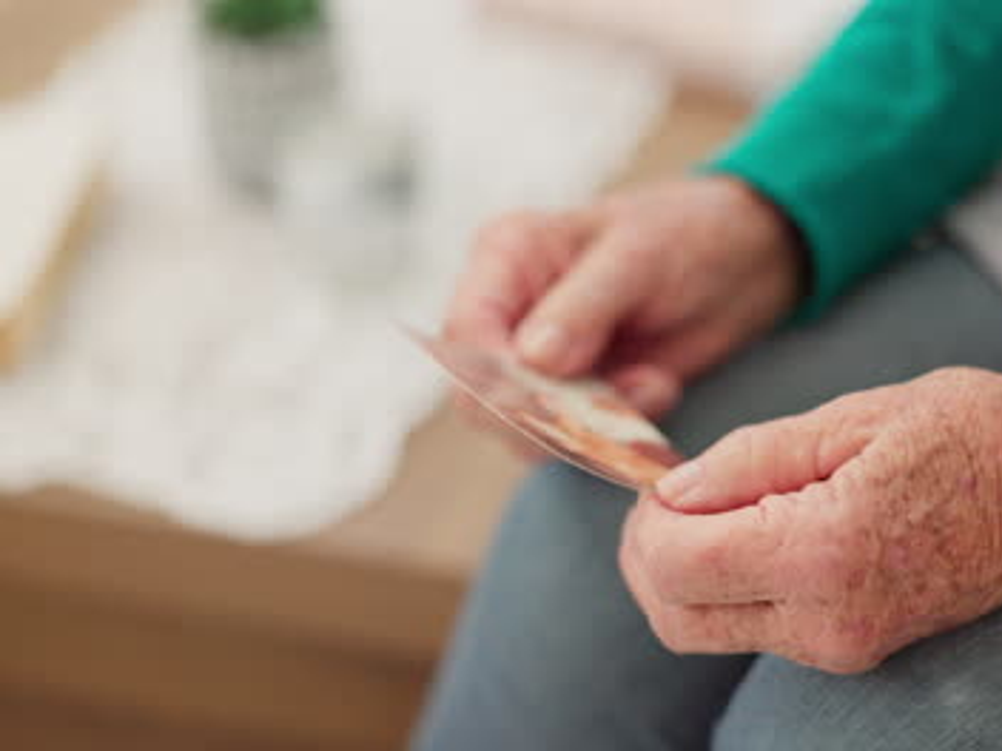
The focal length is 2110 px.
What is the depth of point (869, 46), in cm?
69.4
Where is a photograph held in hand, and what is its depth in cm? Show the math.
Position in the image: (559, 413)
Edges: (408, 334), (670, 467)
Span in pixels = √((670 − 408)² + (467 − 334)²) = 294 px
Actual span ≈ 8.5 cm
Distance from the camera = focal length × actual span ÷ span in pixels = 2110 × 8.5 ÷ 294 = 61.0 cm
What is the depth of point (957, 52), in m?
0.69
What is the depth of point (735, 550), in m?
0.54
